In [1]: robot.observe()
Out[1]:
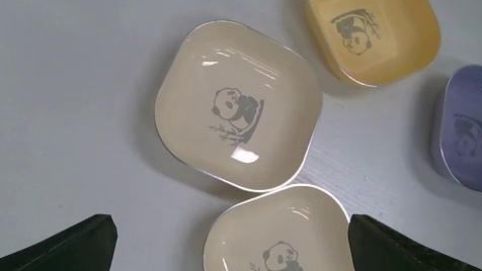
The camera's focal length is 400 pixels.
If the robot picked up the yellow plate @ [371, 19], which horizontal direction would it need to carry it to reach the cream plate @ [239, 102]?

left

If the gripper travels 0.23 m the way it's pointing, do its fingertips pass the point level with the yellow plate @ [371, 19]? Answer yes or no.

no

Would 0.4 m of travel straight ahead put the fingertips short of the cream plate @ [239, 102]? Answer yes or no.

no

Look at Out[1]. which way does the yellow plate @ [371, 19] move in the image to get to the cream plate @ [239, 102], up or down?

down

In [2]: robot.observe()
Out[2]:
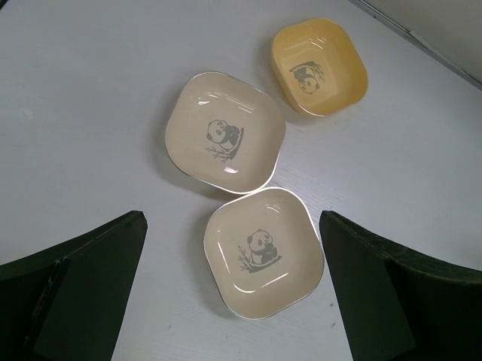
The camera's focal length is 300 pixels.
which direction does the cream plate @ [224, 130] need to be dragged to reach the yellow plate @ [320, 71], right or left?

right

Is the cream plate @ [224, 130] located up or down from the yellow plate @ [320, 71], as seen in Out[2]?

down

